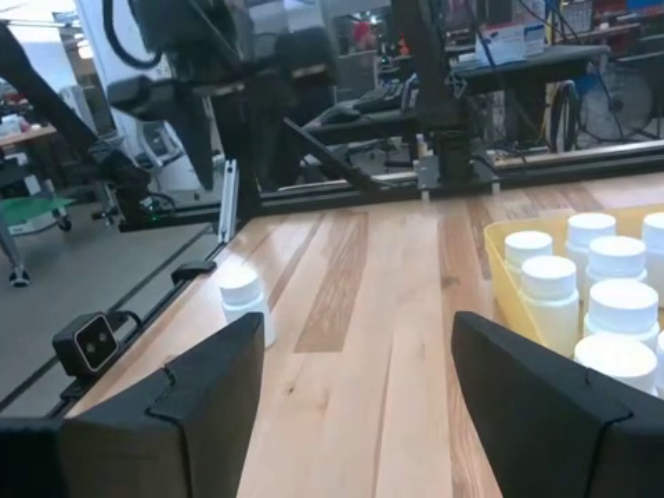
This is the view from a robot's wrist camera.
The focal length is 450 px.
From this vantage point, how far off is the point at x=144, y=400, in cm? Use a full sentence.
The point at x=144, y=400 sits 6.2 centimeters from the camera.
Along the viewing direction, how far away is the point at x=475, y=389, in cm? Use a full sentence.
Looking through the camera, the point at x=475, y=389 is about 9.4 centimeters away.
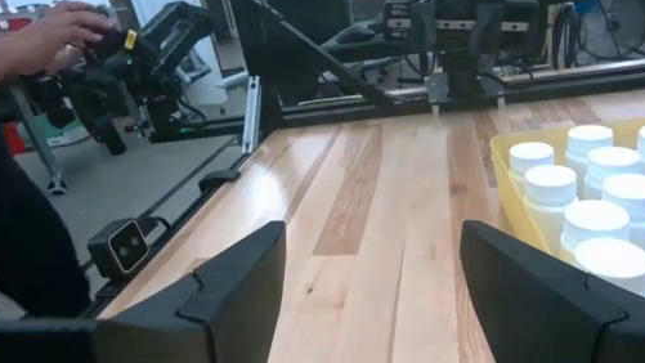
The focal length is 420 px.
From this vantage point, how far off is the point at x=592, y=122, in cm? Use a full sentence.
The point at x=592, y=122 sits 55.7 centimeters from the camera.
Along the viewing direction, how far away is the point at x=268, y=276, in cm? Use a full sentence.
Looking through the camera, the point at x=268, y=276 is about 8.7 centimeters away.
